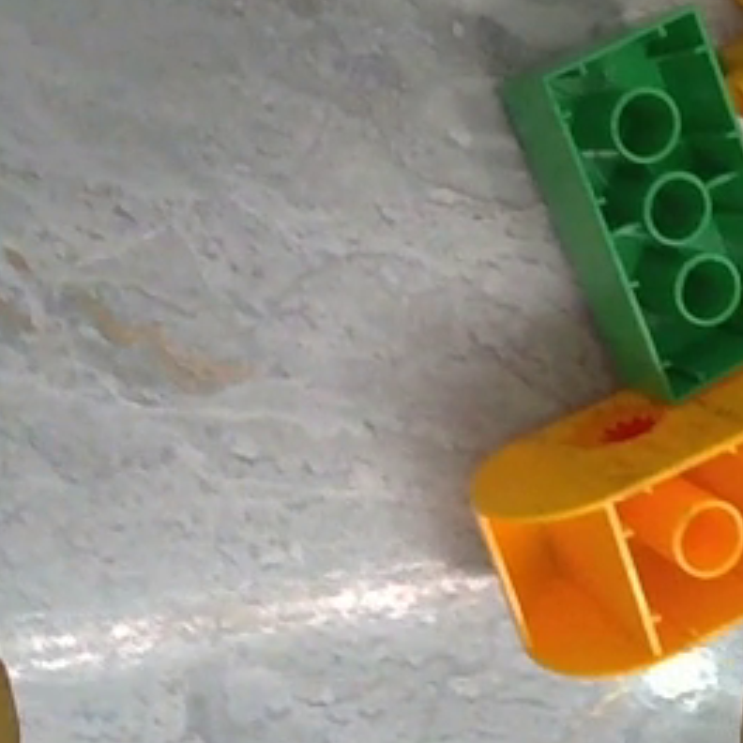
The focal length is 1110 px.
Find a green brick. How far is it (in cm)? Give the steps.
Position in the image: (631, 136)
Opposite edges: (597, 47), (729, 373)
Apparent span = sqrt((729 - 597)^2 + (373 - 47)^2) = 352 px
True span: about 6.3 cm
Depth = focal length * true span / apparent span = 1110 * 6.3 / 352 = 19.9 cm
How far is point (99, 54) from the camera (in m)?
0.19
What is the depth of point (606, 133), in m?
0.19
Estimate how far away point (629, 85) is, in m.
0.20
